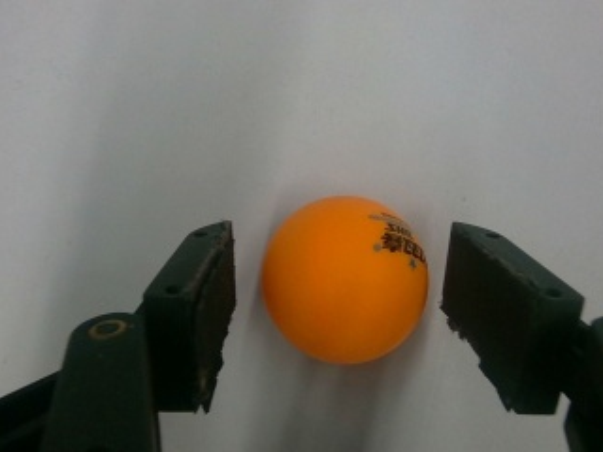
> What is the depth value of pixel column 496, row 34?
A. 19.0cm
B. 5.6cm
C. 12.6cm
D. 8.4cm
C.
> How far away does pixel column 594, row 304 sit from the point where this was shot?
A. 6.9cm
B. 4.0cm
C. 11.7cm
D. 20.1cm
C.
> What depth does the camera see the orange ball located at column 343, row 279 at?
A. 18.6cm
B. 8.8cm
B.
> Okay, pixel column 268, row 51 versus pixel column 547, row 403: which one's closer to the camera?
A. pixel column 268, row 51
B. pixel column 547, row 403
B.
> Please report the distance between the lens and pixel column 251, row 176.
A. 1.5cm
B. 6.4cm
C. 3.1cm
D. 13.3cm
D.
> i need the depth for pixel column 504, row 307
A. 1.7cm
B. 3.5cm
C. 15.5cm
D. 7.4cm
D.
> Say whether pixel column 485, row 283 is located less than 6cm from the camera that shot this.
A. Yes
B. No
B.
